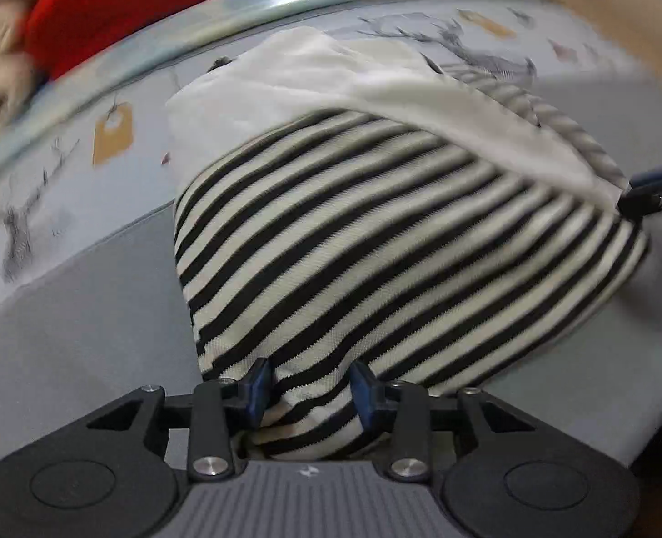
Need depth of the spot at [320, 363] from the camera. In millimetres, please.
Around 132 millimetres
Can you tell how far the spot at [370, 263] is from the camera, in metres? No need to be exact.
Around 0.14 metres
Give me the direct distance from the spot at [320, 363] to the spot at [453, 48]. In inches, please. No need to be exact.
Around 18 inches
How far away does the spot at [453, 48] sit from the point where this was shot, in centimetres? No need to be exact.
Around 37 centimetres
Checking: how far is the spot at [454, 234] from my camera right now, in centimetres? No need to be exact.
Around 14 centimetres
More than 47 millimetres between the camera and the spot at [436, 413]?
Yes
